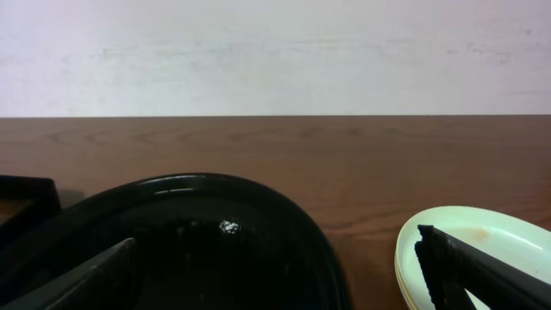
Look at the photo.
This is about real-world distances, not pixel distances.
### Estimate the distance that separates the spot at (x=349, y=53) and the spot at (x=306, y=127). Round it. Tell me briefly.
It's about 17 cm.

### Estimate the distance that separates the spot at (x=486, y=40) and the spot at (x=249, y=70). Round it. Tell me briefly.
It's about 46 cm.

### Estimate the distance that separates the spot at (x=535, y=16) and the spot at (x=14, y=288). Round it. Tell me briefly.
It's about 85 cm.

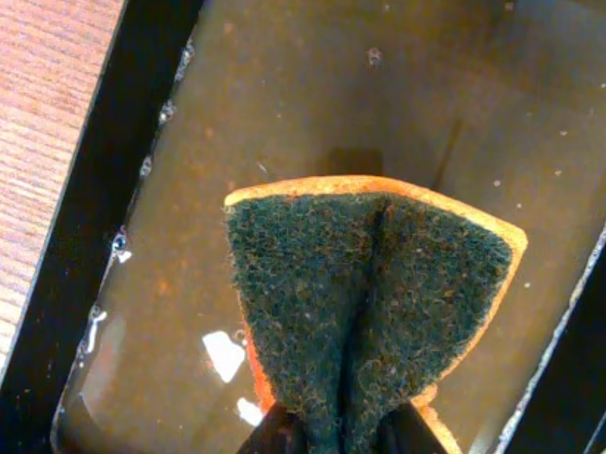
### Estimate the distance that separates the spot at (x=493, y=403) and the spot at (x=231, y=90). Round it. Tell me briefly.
It's about 16 cm.

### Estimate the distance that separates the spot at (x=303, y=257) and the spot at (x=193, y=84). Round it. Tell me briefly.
It's about 12 cm.

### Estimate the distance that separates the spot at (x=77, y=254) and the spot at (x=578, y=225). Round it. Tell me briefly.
It's about 18 cm.

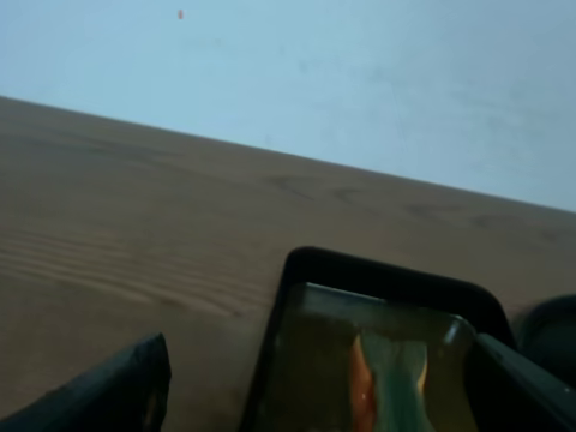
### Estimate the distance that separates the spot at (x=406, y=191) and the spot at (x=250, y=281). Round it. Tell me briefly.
It's about 31 cm.

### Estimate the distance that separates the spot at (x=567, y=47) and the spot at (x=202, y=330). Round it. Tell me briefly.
It's about 56 cm.

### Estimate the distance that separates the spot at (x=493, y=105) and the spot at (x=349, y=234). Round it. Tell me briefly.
It's about 30 cm.

